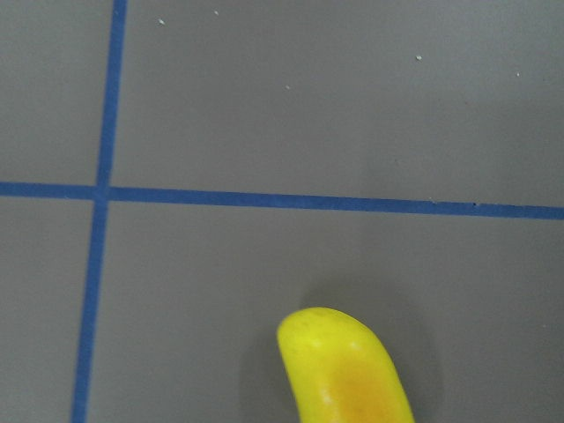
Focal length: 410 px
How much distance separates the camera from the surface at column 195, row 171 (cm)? I'd say 28.5 centimetres.
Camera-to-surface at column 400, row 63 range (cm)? Somewhere near 30.2 centimetres.
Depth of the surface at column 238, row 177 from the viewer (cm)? That's 28.6 centimetres.
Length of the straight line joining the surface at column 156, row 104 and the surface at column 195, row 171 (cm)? It's about 5.4 centimetres.
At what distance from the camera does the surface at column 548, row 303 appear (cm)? Estimated at 29.7 centimetres.
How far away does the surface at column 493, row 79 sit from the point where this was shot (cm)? Roughly 30.6 centimetres.
